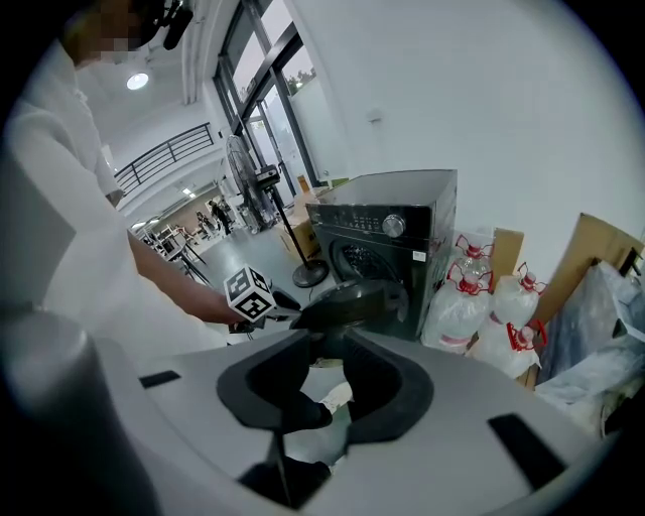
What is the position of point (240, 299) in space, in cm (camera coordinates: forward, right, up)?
(24.8, -15.3, -7.7)

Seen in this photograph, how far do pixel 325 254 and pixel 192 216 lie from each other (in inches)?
275.13

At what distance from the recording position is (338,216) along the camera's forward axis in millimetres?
583

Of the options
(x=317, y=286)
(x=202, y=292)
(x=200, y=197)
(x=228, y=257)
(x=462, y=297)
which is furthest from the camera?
(x=200, y=197)

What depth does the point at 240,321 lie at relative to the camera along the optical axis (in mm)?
300

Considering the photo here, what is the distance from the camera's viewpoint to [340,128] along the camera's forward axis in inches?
41.92

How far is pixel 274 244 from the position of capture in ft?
8.685

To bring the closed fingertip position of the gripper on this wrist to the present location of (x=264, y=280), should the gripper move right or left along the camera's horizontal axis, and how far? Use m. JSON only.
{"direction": "left", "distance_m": 0.126}

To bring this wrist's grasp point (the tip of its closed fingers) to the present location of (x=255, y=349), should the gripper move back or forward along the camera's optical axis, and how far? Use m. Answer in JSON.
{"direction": "back", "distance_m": 0.033}

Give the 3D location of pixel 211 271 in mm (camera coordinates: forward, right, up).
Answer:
(2688, -2332, -294)

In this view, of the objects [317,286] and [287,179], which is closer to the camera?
[317,286]

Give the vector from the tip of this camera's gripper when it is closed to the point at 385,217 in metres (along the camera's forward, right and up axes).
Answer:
(0.316, 0.182, 0.170)

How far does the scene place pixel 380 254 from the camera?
0.527 meters

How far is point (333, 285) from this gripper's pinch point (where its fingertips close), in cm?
133.7

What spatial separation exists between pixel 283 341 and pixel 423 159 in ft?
3.806

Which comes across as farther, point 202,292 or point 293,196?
point 293,196

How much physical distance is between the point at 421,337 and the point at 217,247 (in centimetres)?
506.9

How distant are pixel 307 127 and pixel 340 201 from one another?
1.884m

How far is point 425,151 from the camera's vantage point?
73.3 cm

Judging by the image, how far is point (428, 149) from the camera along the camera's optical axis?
0.713 metres

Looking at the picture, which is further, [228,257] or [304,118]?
[228,257]

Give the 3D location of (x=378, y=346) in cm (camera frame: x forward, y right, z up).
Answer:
(7.6, 3.0, -5.0)

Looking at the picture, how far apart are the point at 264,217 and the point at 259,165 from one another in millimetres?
1222

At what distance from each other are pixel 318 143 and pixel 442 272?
199.7 cm

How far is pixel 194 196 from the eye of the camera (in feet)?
15.692

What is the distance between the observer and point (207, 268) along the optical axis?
9.535 ft

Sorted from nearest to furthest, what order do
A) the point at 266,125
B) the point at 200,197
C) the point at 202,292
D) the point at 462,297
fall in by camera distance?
the point at 202,292 < the point at 462,297 < the point at 266,125 < the point at 200,197
